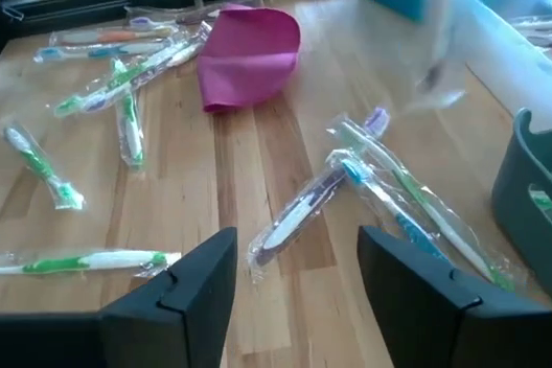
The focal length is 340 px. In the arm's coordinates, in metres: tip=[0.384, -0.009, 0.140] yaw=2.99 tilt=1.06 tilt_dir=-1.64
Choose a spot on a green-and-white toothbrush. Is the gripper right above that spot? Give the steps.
Green-and-white toothbrush: at (68, 199)
Where the gripper would land: (320, 348)
Error right in the image ~ -0.209 m
Error up in the image ~ 0.120 m
Image right, in the arm's axes = (cos(yaw), sin(yaw)) = (cos(2.99), sin(2.99)) = (-0.989, 0.151)
Image up, in the arm's axes = (-sin(yaw), cos(yaw)) = (-0.151, -0.989)
Move = error right * image right + error up * image up = -0.209 * (-0.989, 0.151) + 0.120 * (-0.151, -0.989) = (0.189, -0.150) m
New position = tip + move = (0.384, -0.009) + (0.189, -0.150) = (0.573, -0.159) m
Length of the move = sqrt(0.189**2 + (-0.150)**2) = 0.241 m
Lined up (within 0.02 m)? 0.241 >= 0.02, so no
